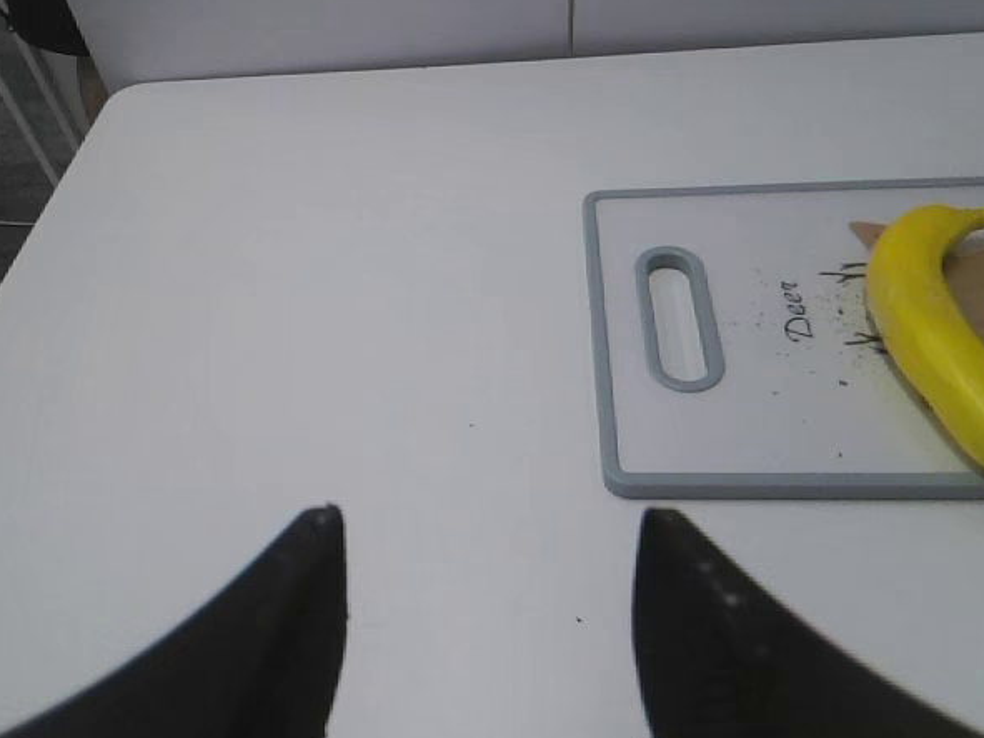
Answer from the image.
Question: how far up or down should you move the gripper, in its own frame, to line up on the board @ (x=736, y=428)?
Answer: Down by 108 millimetres.

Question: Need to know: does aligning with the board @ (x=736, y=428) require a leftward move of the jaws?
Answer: No.

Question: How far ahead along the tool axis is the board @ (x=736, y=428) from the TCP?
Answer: 272 millimetres.

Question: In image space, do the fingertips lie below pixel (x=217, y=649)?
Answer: No.

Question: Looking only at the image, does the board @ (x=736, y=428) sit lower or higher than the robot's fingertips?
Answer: Higher.

